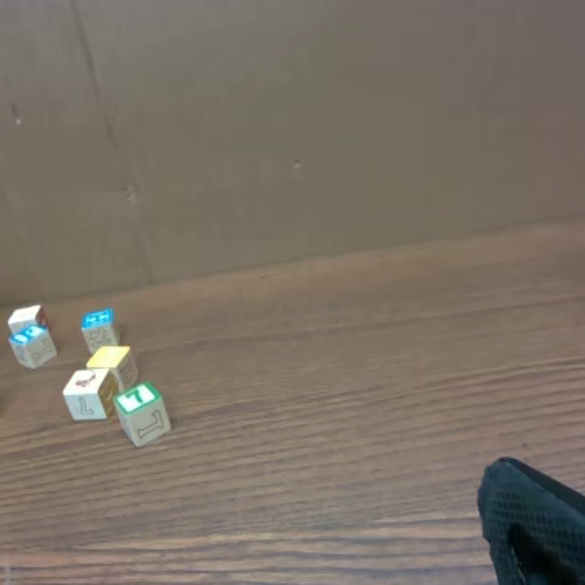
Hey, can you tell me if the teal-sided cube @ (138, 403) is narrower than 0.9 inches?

No.

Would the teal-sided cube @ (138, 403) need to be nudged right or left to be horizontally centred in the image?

Right.

